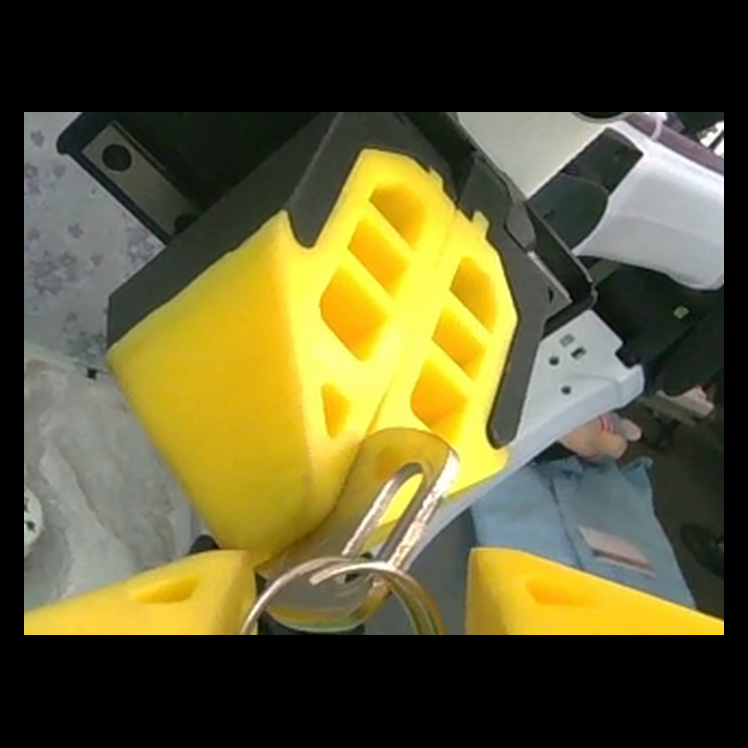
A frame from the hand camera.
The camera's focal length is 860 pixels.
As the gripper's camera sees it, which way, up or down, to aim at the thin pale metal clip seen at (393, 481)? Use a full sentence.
In my own camera frame, to point at the thin pale metal clip seen at (393, 481) I have to go up.
